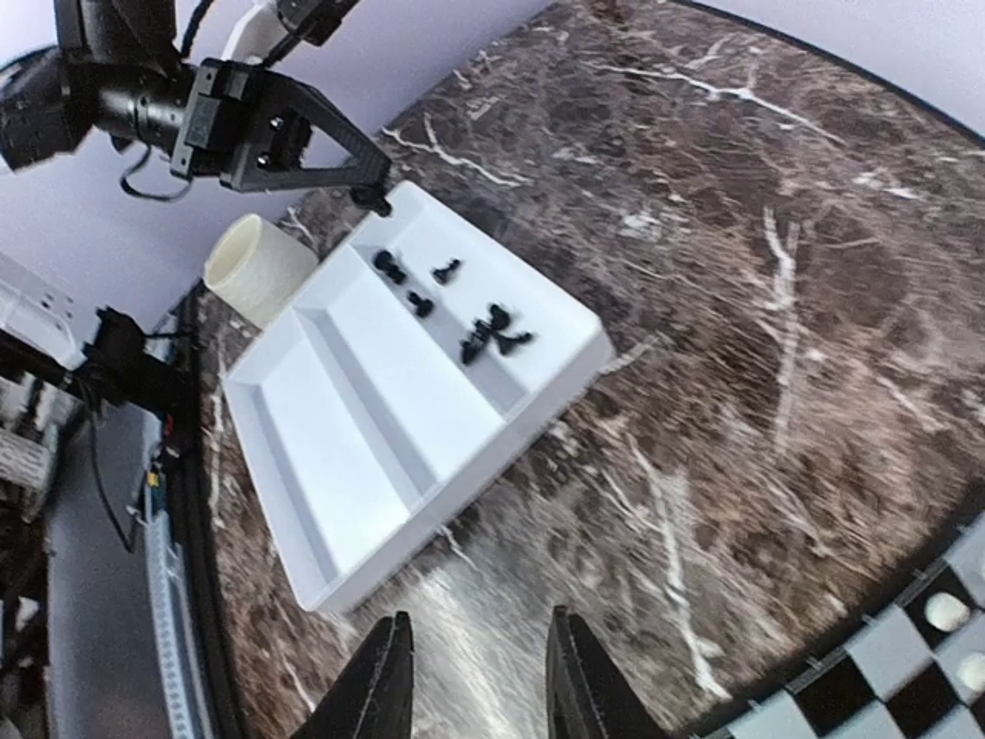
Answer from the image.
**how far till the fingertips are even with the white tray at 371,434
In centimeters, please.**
26 centimeters

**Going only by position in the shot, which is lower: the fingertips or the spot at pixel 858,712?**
The spot at pixel 858,712

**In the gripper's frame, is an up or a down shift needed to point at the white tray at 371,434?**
Down

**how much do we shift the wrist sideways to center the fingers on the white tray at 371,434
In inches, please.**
Left 3 inches

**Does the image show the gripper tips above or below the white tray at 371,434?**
Below

